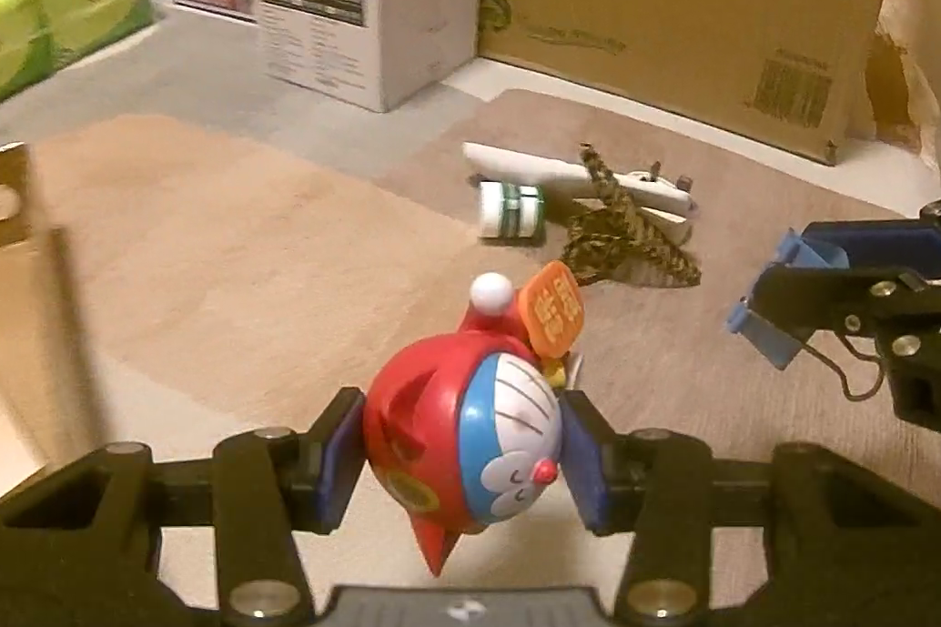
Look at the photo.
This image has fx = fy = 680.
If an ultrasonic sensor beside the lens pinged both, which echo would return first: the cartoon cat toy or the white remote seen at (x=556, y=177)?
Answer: the cartoon cat toy
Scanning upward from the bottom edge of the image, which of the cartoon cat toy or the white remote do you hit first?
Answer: the cartoon cat toy
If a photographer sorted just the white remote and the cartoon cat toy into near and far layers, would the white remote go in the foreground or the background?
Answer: the background
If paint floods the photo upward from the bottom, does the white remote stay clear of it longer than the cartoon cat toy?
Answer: yes
